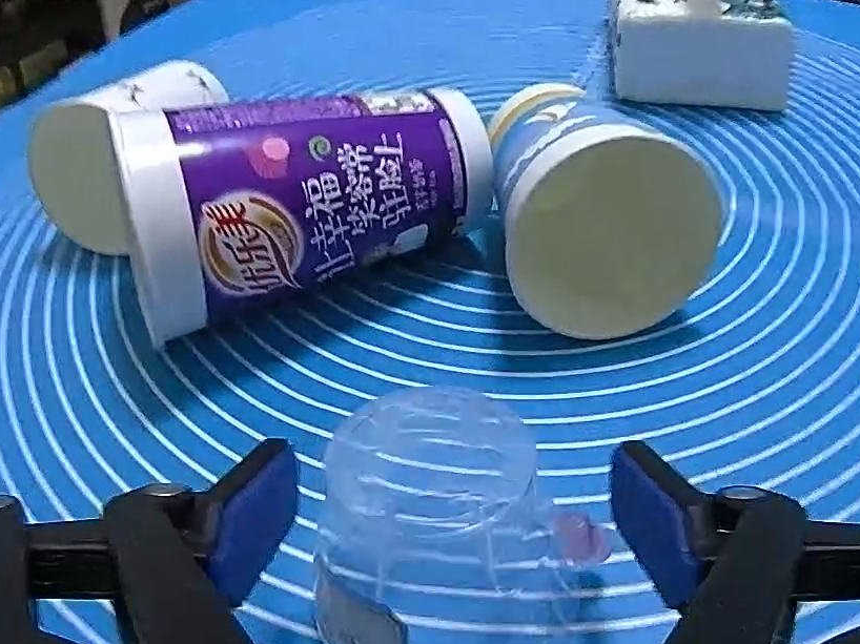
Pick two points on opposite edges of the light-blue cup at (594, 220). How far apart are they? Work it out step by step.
True span ~ 6.8 cm
Opposite edges: (555, 332), (630, 121)
Span in pixels = sqrt((630 - 555)**2 + (332 - 121)**2) = 224 px
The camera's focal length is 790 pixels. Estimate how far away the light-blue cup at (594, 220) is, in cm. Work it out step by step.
Distance from the camera = focal length * true span / span in pixels = 790 * 6.8 / 224 = 24.0 cm
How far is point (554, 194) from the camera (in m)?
0.220
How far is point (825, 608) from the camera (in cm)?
15.6
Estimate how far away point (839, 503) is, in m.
0.190
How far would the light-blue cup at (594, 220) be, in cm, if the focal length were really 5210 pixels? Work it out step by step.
Distance from the camera = focal length * true span / span in pixels = 5210 * 6.8 / 224 = 158.2 cm
